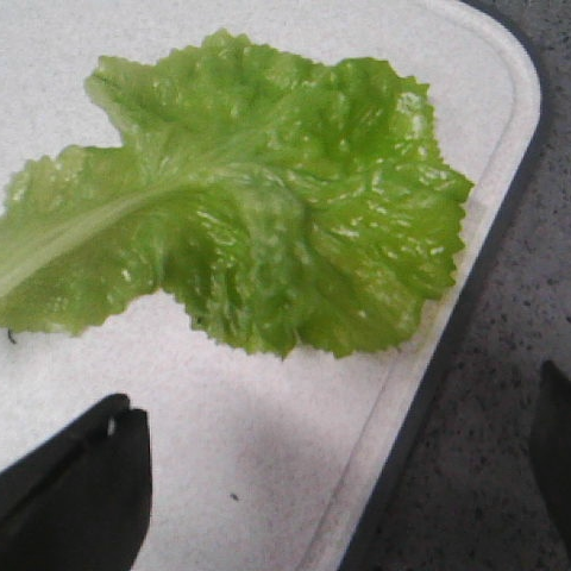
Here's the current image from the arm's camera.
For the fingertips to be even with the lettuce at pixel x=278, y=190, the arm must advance 7.2 centimeters.
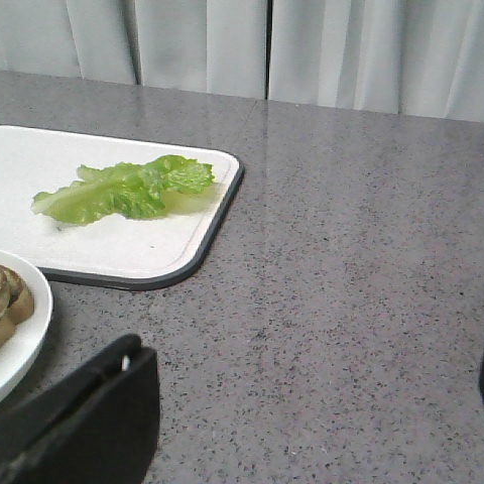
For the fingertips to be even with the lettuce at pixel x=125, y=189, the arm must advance 34.4 centimeters.
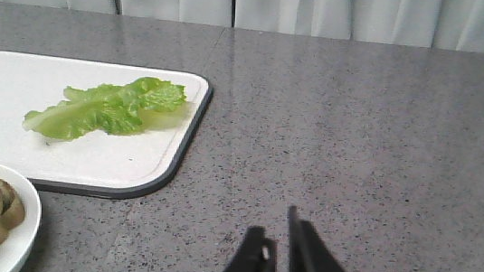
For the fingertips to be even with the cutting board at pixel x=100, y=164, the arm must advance 27.3 centimeters.
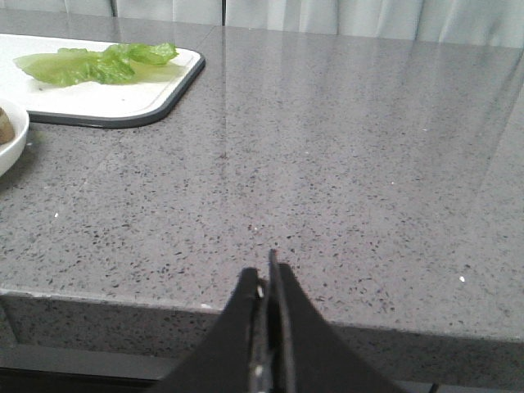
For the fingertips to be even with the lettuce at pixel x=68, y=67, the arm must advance 32.0 centimeters.
